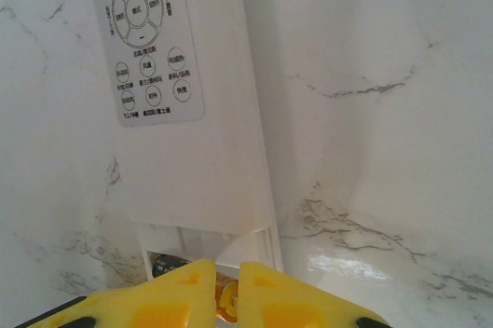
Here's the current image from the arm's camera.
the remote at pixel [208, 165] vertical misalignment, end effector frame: up: 1.0 inches
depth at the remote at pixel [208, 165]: 3.8 inches
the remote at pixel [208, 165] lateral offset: left: 0.2 inches
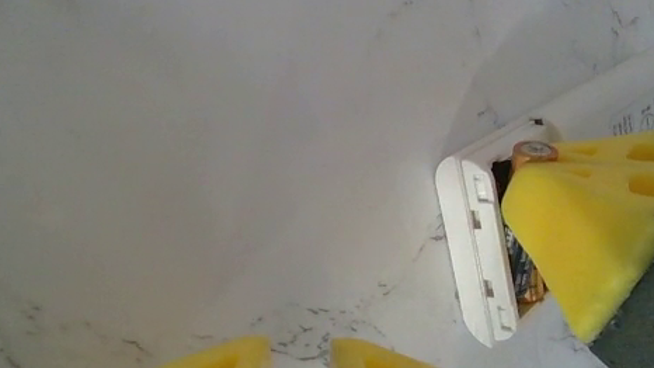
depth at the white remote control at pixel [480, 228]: 5.7 inches
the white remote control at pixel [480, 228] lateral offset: right: 1.8 inches
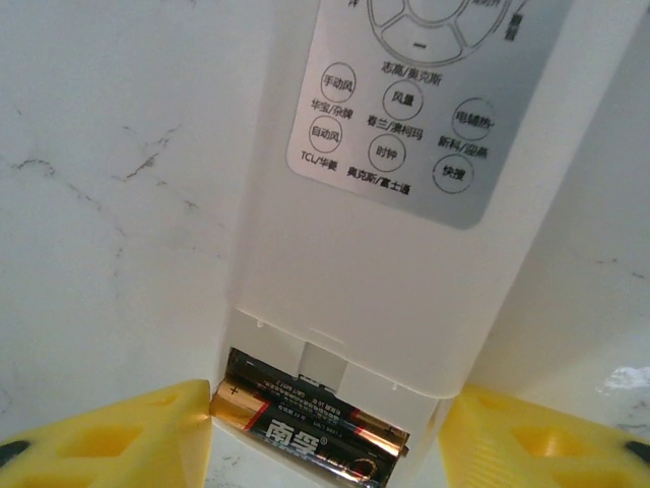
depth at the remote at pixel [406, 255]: 2.7 inches
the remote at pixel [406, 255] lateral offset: right: 0.5 inches
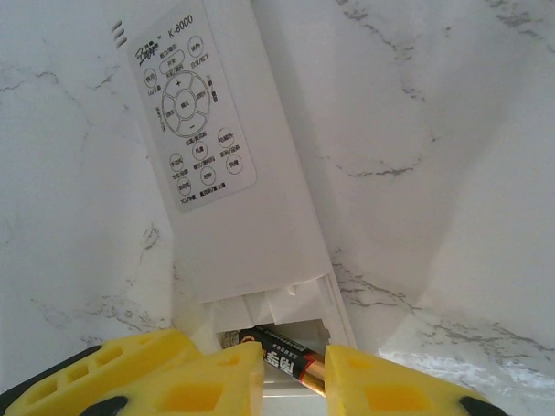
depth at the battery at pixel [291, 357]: 4.4 inches
